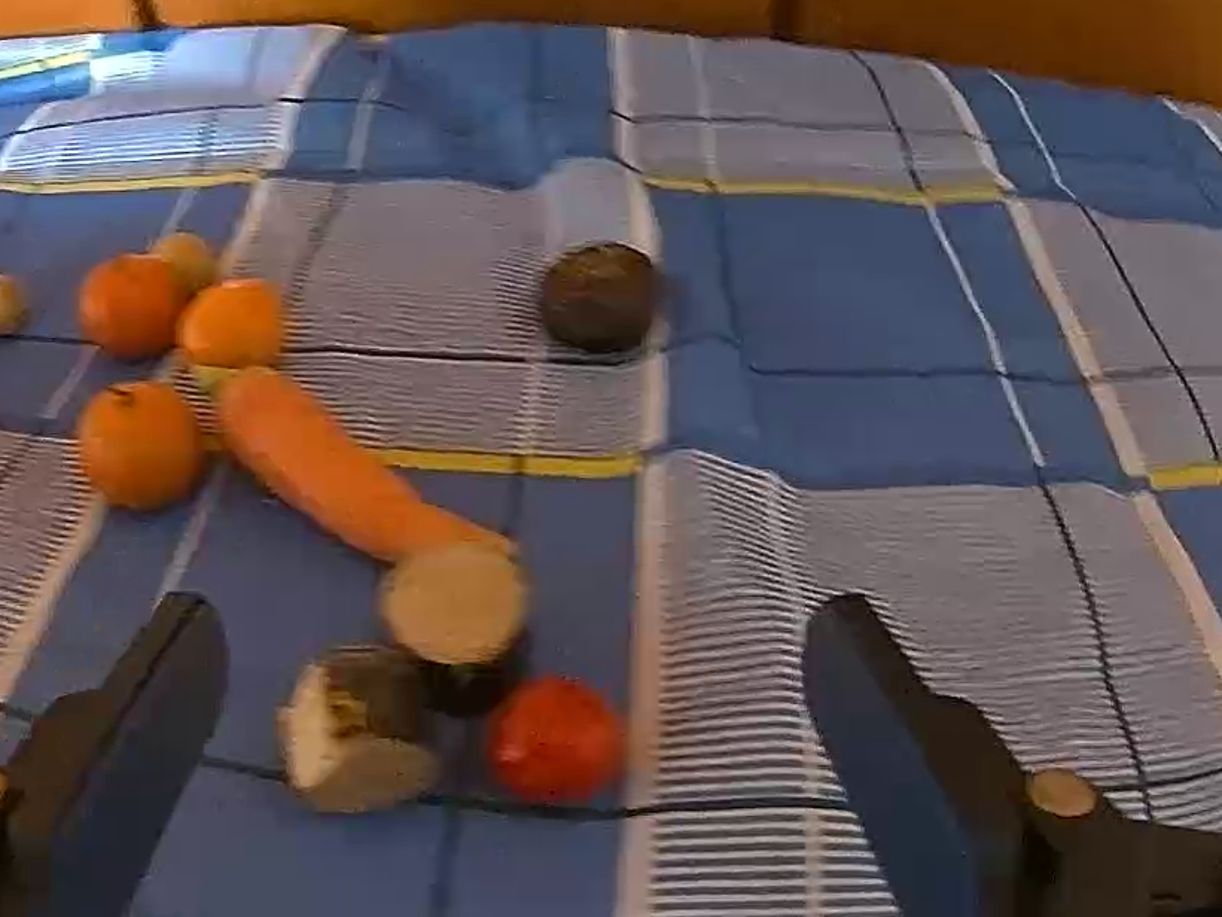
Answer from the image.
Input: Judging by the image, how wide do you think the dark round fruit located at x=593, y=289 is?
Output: Around 4.0 cm.
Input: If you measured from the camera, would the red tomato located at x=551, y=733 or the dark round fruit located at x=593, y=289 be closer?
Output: The red tomato.
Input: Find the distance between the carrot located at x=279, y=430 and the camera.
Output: Around 25.8 cm.
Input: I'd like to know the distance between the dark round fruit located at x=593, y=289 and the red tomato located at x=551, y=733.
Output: Around 15.9 cm.
